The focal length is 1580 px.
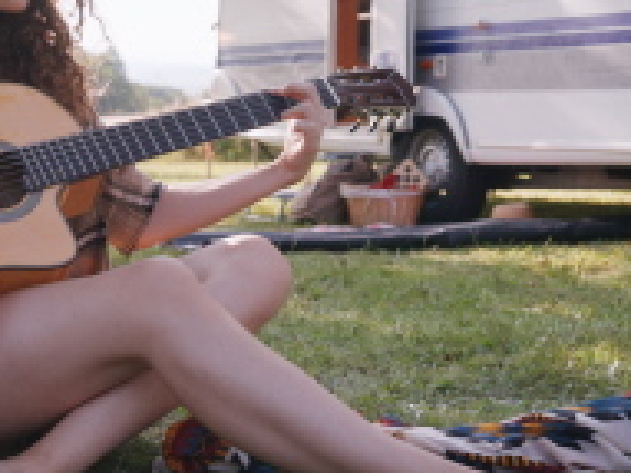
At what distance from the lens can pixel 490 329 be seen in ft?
14.7

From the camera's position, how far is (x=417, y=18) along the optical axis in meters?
7.98

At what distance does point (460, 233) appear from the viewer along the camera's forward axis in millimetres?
7153

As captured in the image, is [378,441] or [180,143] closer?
[378,441]

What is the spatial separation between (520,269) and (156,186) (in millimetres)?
3383

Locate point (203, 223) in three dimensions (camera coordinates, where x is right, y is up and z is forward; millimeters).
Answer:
(-206, 25, 2891)

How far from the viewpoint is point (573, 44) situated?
7004mm

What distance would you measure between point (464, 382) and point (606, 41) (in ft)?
11.0

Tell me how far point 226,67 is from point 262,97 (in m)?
6.71

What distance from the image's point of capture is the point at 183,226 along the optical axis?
293 centimetres

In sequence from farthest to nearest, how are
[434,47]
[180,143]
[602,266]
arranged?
[434,47]
[602,266]
[180,143]

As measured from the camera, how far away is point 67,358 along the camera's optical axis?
239 cm

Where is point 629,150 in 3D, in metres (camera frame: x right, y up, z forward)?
(1.34, 0.37, 6.75)

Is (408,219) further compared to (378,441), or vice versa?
(408,219)

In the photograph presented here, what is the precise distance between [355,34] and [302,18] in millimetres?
310

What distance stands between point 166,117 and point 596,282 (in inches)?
124

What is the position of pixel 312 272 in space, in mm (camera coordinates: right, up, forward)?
(-13, -134, 5908)

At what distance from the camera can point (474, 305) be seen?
5031mm

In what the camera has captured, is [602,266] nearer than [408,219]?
Yes

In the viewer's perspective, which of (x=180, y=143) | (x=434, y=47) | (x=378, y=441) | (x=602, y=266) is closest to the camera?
(x=378, y=441)

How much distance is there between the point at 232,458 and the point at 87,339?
38 cm

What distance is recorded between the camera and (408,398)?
3.60 metres

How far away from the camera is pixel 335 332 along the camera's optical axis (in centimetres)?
449
